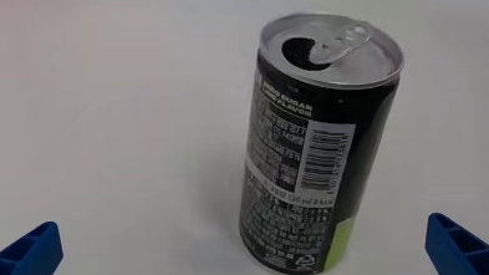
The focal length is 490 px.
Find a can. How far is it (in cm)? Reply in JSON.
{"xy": [319, 112], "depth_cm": 16.3}
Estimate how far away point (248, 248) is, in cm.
22.2
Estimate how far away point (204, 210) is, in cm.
24.1
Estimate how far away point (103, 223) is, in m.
0.23
